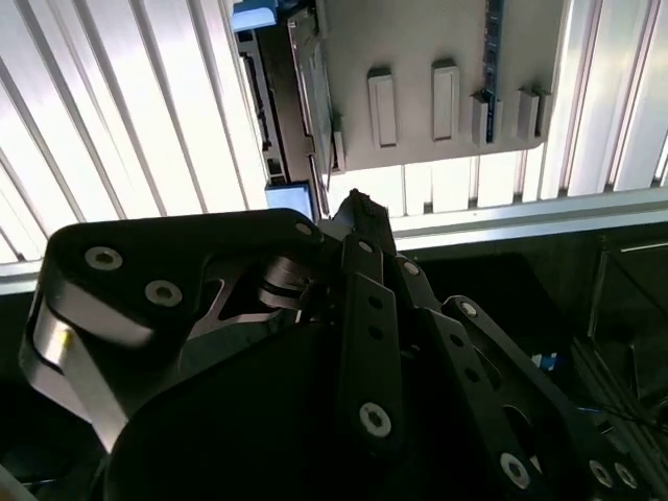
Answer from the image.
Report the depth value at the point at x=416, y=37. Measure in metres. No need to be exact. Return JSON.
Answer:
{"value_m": 0.29}
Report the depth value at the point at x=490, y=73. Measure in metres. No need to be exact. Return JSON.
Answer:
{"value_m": 0.29}
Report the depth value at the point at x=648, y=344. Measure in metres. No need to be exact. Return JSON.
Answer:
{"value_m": 1.35}
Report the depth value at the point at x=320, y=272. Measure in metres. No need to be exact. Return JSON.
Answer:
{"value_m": 0.12}
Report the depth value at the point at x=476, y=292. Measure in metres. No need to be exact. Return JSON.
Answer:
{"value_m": 1.24}
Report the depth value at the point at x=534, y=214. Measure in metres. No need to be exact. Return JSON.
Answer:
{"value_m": 0.38}
